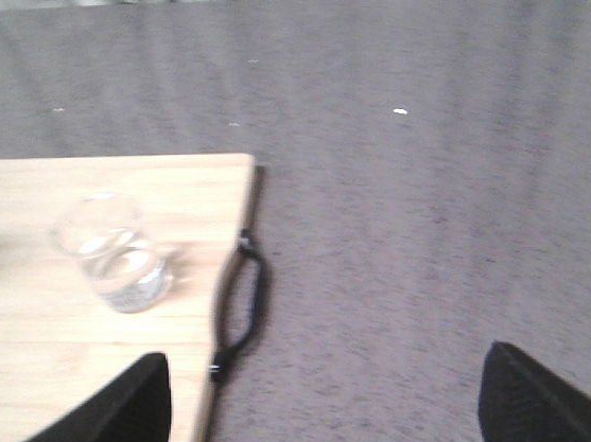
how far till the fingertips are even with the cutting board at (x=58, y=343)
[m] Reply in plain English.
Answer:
0.176 metres in the pointing direction.
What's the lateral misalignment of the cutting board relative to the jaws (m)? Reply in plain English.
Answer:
My estimate is 0.161 metres left.
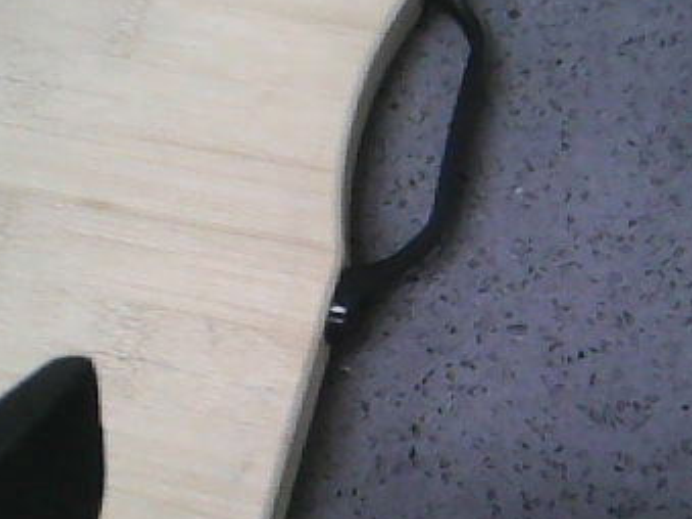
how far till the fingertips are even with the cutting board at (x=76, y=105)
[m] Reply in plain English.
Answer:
0.135 metres in the pointing direction.
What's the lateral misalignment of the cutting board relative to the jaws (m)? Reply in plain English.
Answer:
My estimate is 0.089 metres left.
